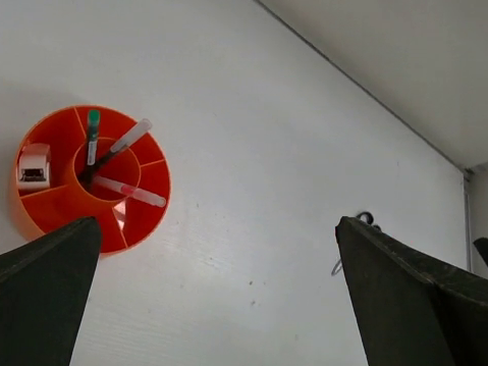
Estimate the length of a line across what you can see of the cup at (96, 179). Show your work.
True span ≈ 14.8 cm
Endpoints: (13, 162), (170, 194)
Span in pixels = √((170 - 13)² + (194 - 162)²) = 160 px
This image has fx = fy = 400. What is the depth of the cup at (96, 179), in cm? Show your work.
Depth = focal length · true span / span in pixels = 400 · 14.8 / 160 = 37.0 cm
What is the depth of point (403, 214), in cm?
80.7
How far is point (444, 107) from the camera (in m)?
0.863
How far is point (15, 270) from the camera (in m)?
0.094
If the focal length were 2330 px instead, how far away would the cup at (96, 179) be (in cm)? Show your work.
Depth = focal length · true span / span in pixels = 2330 · 14.8 / 160 = 215.5 cm
